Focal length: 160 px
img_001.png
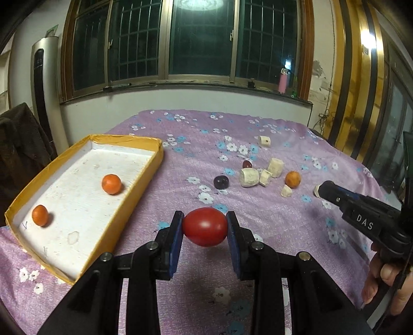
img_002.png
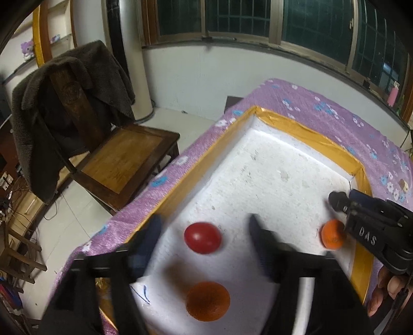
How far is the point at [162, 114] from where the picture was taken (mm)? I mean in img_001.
566 mm
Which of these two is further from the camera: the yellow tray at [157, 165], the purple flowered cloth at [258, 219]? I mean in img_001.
the yellow tray
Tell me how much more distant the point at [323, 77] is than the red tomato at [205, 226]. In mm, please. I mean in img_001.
839 mm
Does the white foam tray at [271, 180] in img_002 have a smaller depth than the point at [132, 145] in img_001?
yes
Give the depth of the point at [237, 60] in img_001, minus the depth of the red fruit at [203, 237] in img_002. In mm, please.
958 mm
